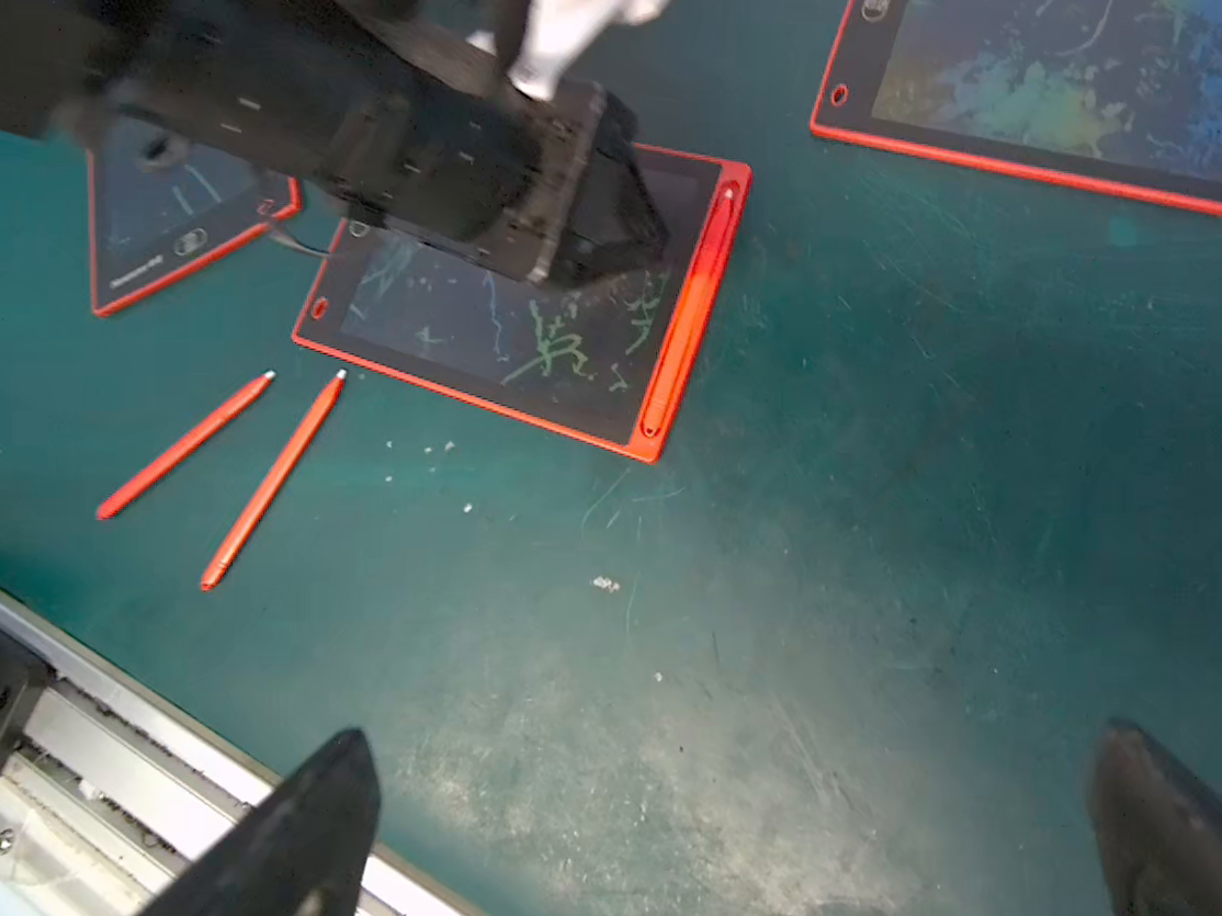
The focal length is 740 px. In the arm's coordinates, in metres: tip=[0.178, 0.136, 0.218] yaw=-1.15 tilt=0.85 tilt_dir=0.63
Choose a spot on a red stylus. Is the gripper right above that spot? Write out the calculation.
Red stylus: pixel (696, 291)
Going straight down, the gripper lands at: (858, 707)
Gap right in the image ≈ -0.066 m
Gap up in the image ≈ 0.171 m
Image right, in the arm's axes = (cos(yaw), sin(yaw)) = (cos(-1.15), sin(-1.15)) = (0.408, -0.913)
Image up, in the arm's axes = (-sin(yaw), cos(yaw)) = (0.913, 0.408)
Move = gap right * image right + gap up * image up = -0.066 * (0.408, -0.913) + 0.171 * (0.913, 0.408) = (0.129, 0.130) m
New position = tip + move = (0.178, 0.136) + (0.129, 0.130) = (0.307, 0.266) m
Length of the move = sqrt(0.129^2 + 0.130^2) = 0.183 m
Lined up (within 0.02 m)? 0.183 >= 0.02, so no
